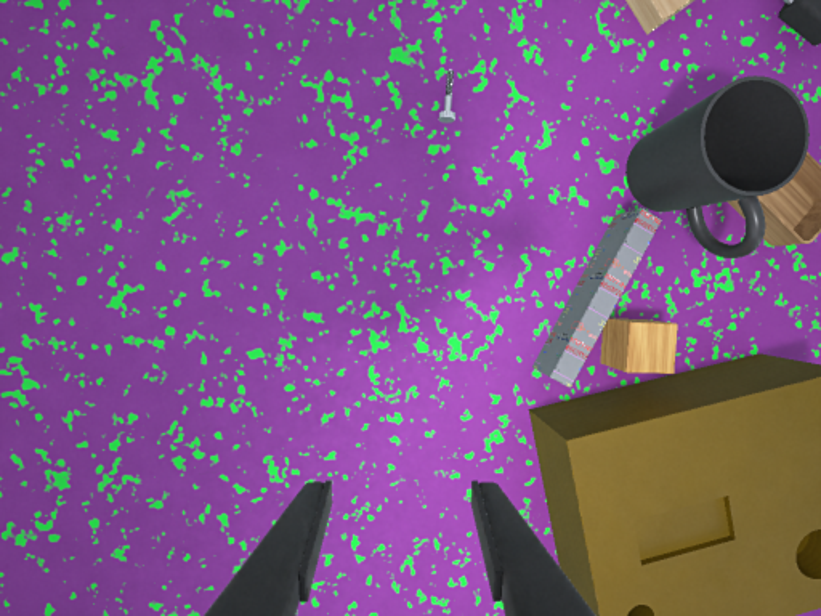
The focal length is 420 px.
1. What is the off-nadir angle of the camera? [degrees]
6
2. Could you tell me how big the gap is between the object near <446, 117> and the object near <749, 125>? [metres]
0.141
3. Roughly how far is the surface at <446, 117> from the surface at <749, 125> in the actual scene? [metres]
0.208
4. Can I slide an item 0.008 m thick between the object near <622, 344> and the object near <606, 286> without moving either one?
yes
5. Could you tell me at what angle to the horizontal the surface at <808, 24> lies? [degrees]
89
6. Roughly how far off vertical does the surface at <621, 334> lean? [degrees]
1
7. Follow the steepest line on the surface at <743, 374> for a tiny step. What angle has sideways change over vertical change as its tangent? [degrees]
0
